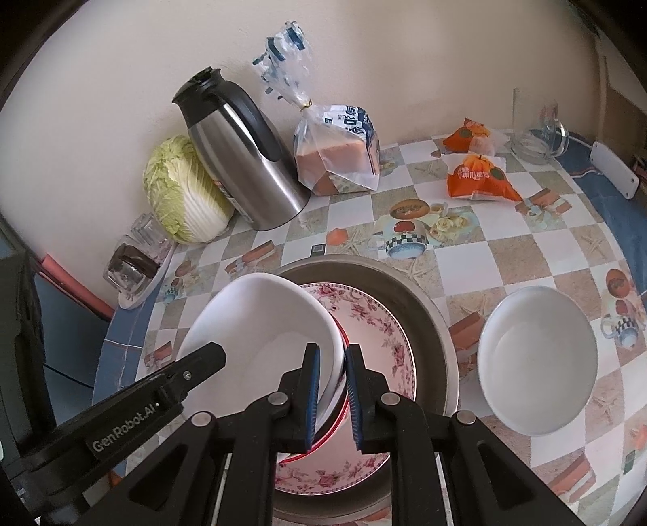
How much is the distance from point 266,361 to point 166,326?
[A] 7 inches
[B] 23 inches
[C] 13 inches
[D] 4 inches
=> C
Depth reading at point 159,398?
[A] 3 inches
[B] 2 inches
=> A
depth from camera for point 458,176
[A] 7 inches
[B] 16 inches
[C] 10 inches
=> C
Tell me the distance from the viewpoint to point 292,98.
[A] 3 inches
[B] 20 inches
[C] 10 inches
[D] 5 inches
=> C
